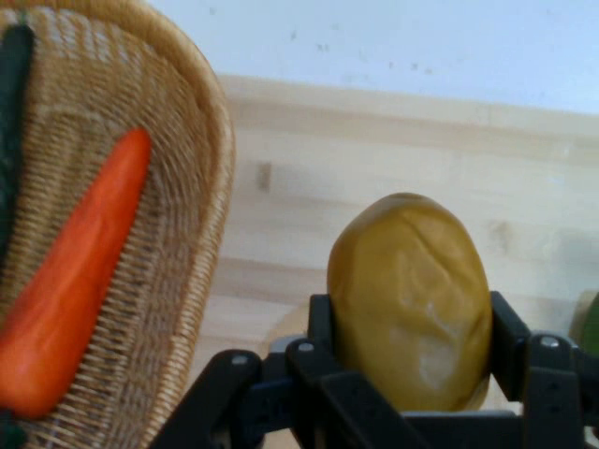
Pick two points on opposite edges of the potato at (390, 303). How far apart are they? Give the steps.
Real size ~ 4.6 cm
Endpoints: (331, 306), (490, 299)
Apparent size = sqrt((490 - 331)**2 + (306 - 299)**2) = 159 px
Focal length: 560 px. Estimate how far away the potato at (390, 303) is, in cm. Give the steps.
Distance from the camera = focal length * real size / apparent size = 560 * 4.6 / 159 = 16.2 cm
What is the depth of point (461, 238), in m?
0.170
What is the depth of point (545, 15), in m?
0.449
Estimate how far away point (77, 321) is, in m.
0.288
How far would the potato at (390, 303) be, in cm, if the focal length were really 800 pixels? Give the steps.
Distance from the camera = focal length * real size / apparent size = 800 * 4.6 / 159 = 23.1 cm
